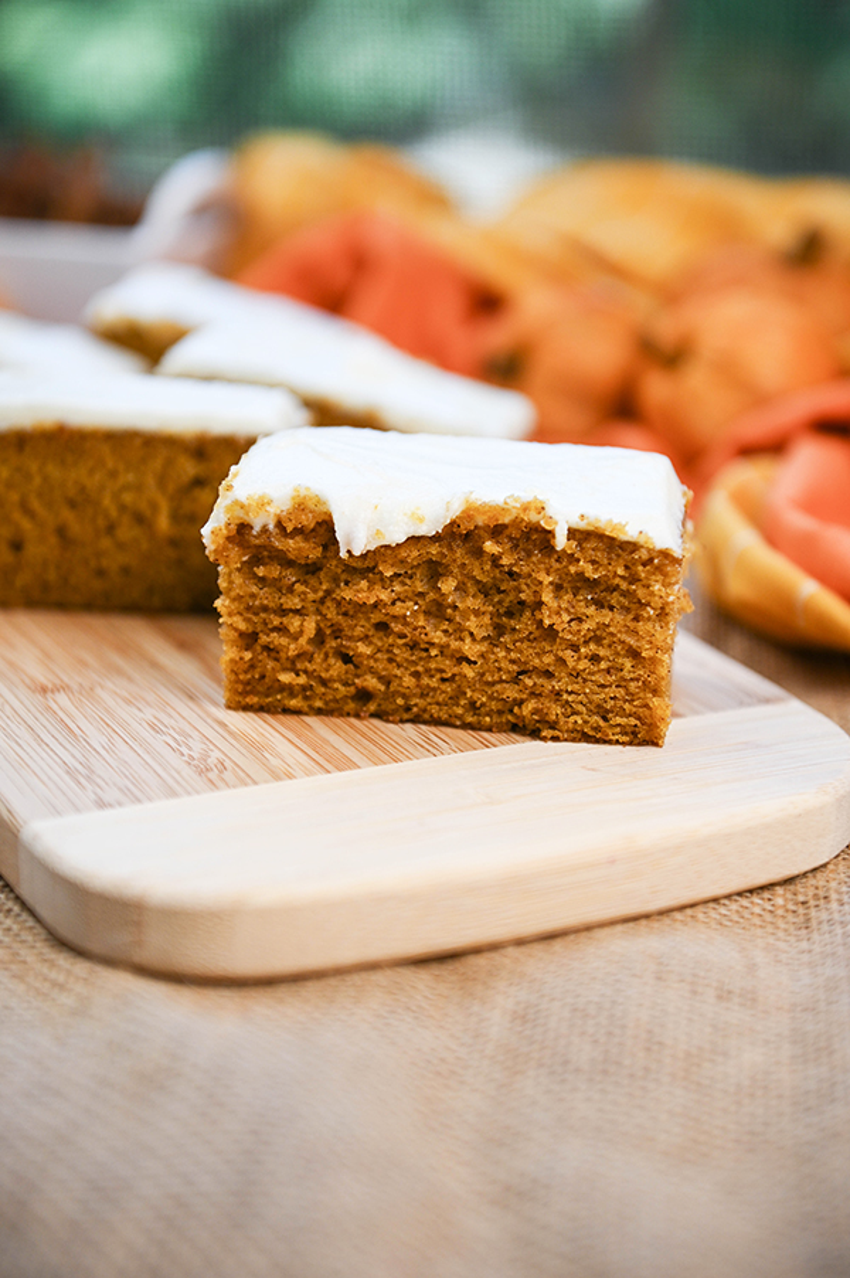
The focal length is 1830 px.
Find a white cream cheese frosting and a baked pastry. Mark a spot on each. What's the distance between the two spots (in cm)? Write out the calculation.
White cream cheese frosting: at (449, 482), depth ~ 24.3 cm
Baked pastry: at (451, 581), depth ~ 24.5 cm
Offset across the image ~ 1.3 cm
Depth offset = 24.5 - 24.3 = 0.2 cm
Straight-line distance = sqrt(offset across the image**2 + depth offset**2) = sqrt(1.3**2 + 0.2**2) = 1.3 cm
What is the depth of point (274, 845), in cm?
21.7
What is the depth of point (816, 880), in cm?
23.4
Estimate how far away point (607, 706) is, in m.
0.247
